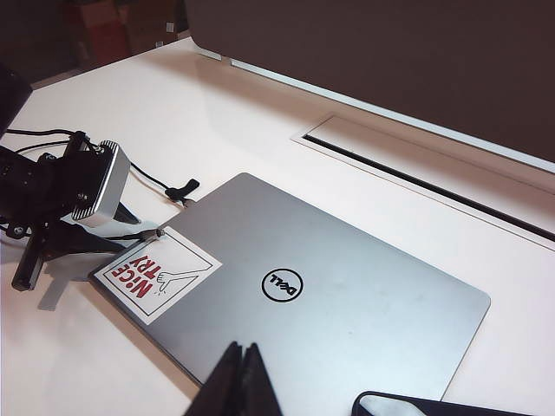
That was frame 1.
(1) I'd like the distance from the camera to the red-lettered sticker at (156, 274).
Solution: 395 mm
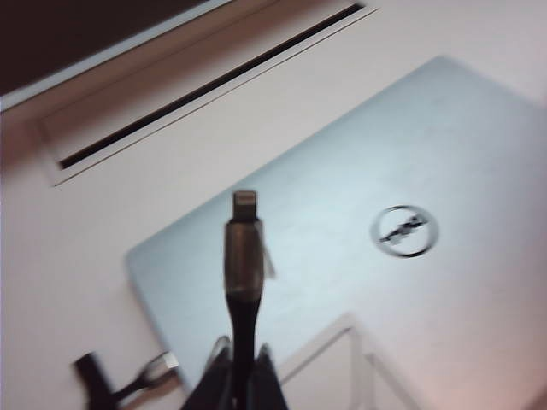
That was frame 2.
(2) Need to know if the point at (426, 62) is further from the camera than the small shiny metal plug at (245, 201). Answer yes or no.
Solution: yes
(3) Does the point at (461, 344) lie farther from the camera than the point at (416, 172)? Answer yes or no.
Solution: no
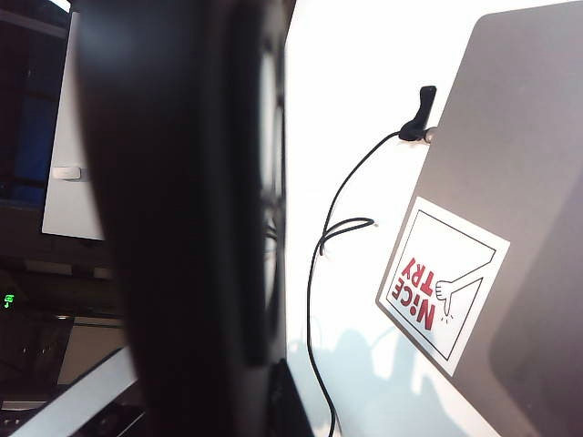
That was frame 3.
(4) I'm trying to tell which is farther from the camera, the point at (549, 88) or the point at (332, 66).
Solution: the point at (332, 66)
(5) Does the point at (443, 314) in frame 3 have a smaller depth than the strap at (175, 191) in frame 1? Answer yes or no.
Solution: yes
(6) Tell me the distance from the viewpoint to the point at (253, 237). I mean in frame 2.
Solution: 91 mm
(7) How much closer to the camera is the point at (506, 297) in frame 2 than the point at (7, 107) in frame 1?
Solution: 82 mm
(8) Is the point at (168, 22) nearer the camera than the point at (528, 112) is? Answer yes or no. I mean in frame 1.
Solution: no
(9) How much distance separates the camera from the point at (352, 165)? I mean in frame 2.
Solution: 299 mm
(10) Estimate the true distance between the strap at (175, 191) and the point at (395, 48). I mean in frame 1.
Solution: 379 mm
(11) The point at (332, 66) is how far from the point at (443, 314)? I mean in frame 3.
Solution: 396 mm
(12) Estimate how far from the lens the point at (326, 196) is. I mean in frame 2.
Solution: 285 mm
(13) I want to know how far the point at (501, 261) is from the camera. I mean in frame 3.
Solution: 238 mm
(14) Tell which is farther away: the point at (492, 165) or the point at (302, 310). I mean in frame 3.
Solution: the point at (302, 310)
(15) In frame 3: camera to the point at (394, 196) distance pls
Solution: 376 mm
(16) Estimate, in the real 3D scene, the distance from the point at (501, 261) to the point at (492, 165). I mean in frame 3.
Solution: 60 mm
